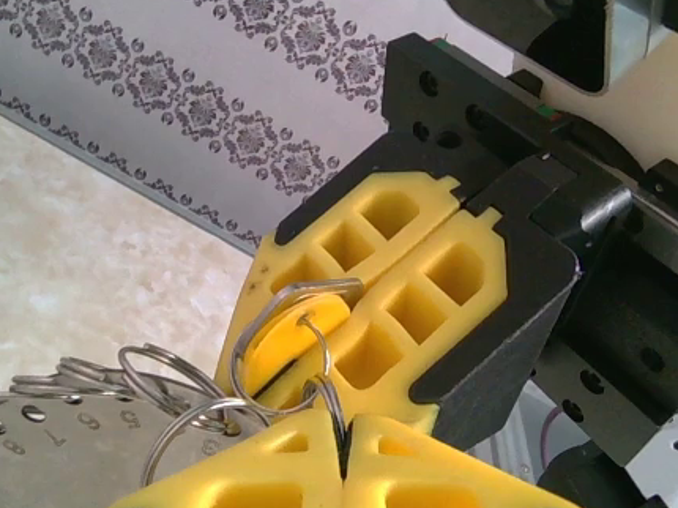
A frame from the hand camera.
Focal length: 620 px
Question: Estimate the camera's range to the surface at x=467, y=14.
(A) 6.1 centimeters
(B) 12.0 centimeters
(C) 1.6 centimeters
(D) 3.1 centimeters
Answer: B

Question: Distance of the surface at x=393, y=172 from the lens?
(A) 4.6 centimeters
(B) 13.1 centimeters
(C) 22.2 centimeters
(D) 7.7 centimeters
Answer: B

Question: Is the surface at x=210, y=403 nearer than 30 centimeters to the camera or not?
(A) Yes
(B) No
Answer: A

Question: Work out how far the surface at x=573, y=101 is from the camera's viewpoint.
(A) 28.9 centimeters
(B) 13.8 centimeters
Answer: B

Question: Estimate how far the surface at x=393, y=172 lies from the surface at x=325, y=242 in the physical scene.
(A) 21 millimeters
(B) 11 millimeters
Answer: A

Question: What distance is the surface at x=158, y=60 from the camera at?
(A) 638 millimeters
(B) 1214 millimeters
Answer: A

